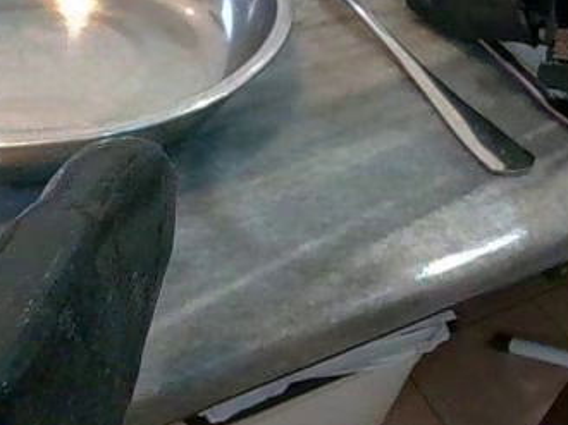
Measured from the camera, is point (353, 288) farther than point (57, 234)? Answer: yes
Estimate depth: point (463, 0). In centimeters, please. Answer: around 26.5 cm
For point (553, 140) and point (205, 401), whose distance to the camera is larger? Answer: point (553, 140)
What's the z-distance of point (243, 157) from the camera (centimeters)? Answer: around 22.1 cm
Using depth, how far is point (553, 140) from point (50, 42) (centimeters)? Answer: around 18.0 cm
What's the as-the-crow-flies distance from point (463, 0) to point (205, 401) (centimeters)? Answer: around 18.1 cm
Next, the distance between point (57, 234) and point (353, 288). In centimeters, please. Answer: around 12.4 cm
